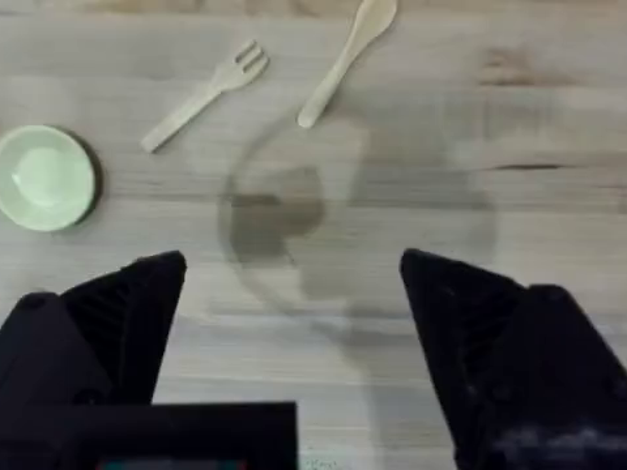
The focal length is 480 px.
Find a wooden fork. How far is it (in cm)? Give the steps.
Location: (241, 69)
Endpoints: (144, 145), (263, 51)
Size in the image = sqrt((263 - 144)^2 + (145 - 51)^2) = 152 px
Actual size: about 11.1 cm
Distance = focal length * actual size / size in the image = 480 * 11.1 / 152 = 35.1 cm
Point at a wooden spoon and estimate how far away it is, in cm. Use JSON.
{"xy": [378, 18], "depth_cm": 33.9}
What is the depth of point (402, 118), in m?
0.349
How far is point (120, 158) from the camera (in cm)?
36.1
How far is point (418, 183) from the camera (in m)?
0.357
